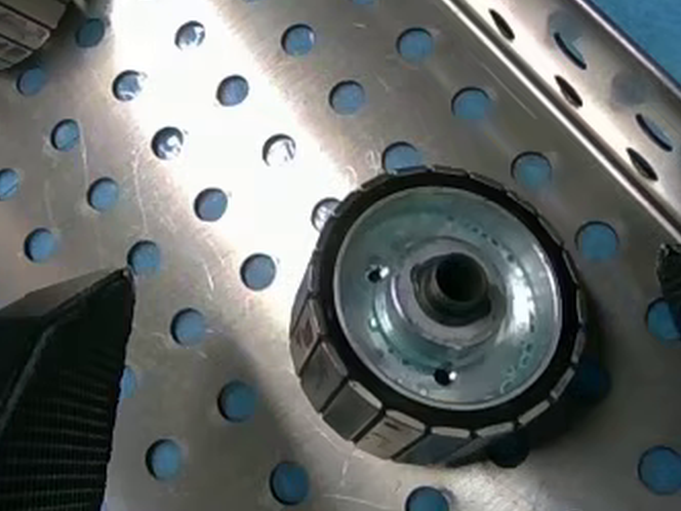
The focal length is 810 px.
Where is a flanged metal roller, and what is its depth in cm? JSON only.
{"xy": [439, 302], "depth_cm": 10.0}
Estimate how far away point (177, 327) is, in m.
0.131
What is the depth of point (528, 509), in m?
0.109
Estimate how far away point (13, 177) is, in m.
0.149
